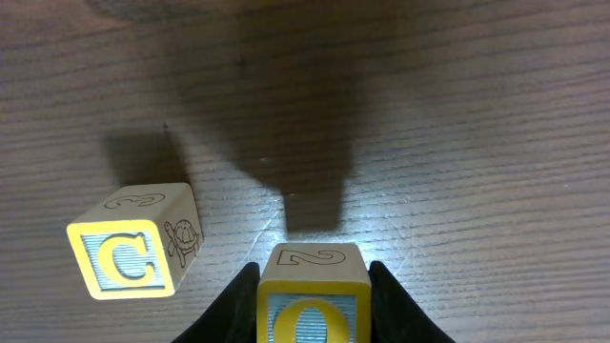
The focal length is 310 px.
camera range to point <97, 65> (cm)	11
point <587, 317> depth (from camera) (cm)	14
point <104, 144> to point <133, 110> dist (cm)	2
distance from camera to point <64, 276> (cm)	14
